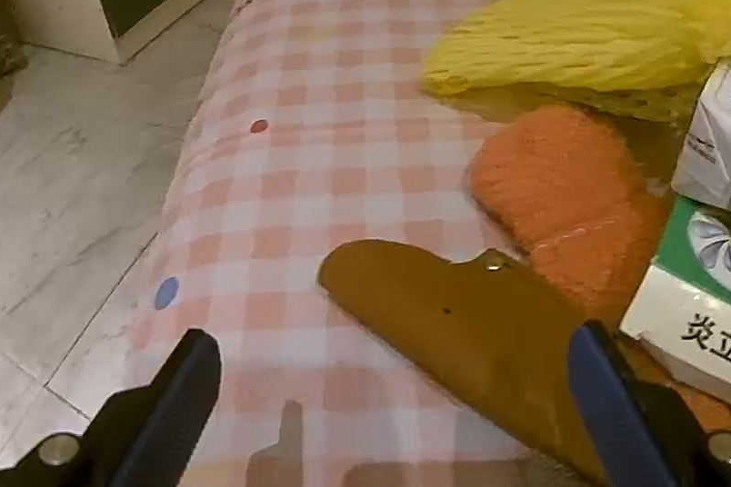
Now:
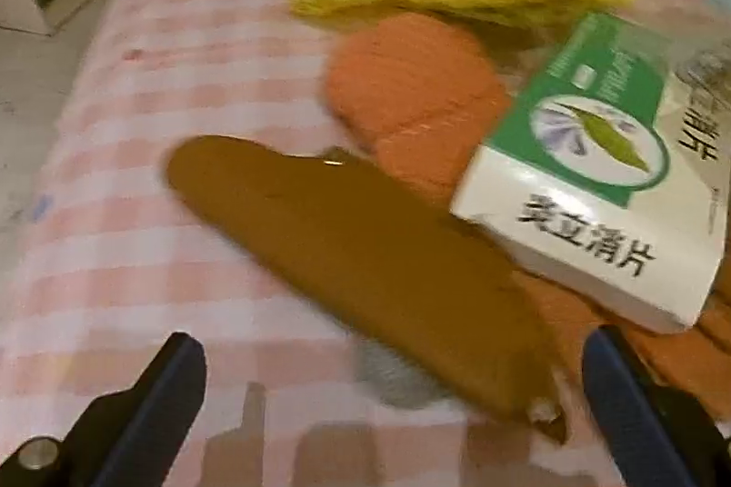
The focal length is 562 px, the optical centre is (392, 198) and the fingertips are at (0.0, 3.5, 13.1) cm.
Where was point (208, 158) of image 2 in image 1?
[368, 263]
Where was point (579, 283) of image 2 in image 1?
[729, 395]
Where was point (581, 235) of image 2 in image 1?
out of view
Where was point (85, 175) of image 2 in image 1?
[220, 263]
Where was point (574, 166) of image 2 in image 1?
[728, 284]
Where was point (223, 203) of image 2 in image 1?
[384, 311]
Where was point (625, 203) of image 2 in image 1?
out of view
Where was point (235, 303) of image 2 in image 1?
[396, 412]
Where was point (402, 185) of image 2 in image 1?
[560, 292]
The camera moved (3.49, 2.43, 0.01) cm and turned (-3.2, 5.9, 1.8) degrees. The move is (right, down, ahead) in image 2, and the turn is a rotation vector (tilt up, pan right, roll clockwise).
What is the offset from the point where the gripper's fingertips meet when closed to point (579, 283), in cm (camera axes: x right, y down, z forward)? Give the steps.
Match in image 1: (729, 395)
Lens distortion: too large to triangulate
Depth by eye ≈ 15.5 cm
Right of the camera ≈ 5.4 cm
Down from the camera ≈ 2.5 cm
Offset = (right, down, depth) − fingertips = (5.4, 2.5, 15.5) − (0.0, 3.5, 13.1) = (5.4, -1.0, 2.4) cm
Between the fingers? no
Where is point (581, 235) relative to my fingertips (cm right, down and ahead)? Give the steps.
Match in image 1: out of view, so can't triangulate
Depth by eye ≈ 15.1 cm
Right of the camera ≈ 5.3 cm
Down from the camera ≈ 1.1 cm
Offset = (right, down, depth) − fingertips = (5.3, 1.1, 15.1) − (0.0, 3.5, 13.1) = (5.3, -2.4, 2.0) cm
Between the fingers? no
